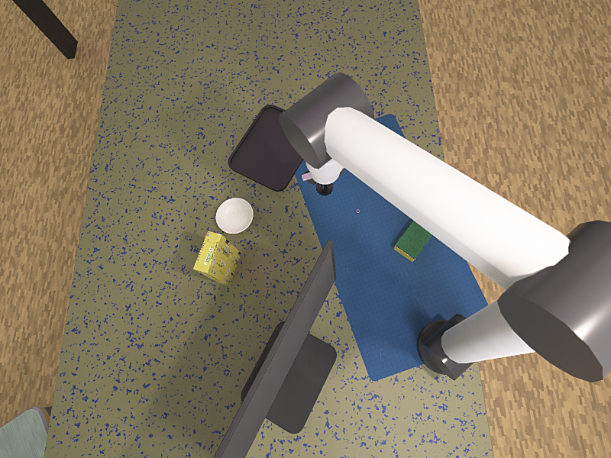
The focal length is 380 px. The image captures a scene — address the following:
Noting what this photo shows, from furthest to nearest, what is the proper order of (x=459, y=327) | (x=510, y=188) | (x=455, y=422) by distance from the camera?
(x=510, y=188), (x=455, y=422), (x=459, y=327)

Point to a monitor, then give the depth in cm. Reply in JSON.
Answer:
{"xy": [278, 364], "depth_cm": 64.6}

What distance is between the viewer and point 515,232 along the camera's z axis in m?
0.343

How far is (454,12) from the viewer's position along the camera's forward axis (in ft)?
6.591

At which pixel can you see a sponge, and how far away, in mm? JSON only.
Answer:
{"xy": [412, 241], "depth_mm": 960}

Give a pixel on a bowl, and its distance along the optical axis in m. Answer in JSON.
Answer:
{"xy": [234, 215], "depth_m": 1.071}

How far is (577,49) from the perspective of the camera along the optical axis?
186.7cm

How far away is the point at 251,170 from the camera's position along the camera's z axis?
111.2 centimetres

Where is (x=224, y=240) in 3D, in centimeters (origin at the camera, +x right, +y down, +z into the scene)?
(-19.2, 2.6, 89.9)

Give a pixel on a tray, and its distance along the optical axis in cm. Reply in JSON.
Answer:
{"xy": [266, 152], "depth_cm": 112.6}

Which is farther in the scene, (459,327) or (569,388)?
(569,388)

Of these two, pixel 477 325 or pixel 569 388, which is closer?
pixel 477 325

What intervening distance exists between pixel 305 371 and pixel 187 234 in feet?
1.624

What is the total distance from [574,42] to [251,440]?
227.9 cm

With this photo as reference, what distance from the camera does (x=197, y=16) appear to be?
1325mm

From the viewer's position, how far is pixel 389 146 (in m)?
0.441

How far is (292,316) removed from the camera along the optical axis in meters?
0.574

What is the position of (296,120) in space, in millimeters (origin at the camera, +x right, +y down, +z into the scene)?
(-12, -143, 500)

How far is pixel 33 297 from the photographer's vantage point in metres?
1.736

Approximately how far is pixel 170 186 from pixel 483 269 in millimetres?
965

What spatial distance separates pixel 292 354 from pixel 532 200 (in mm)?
1407
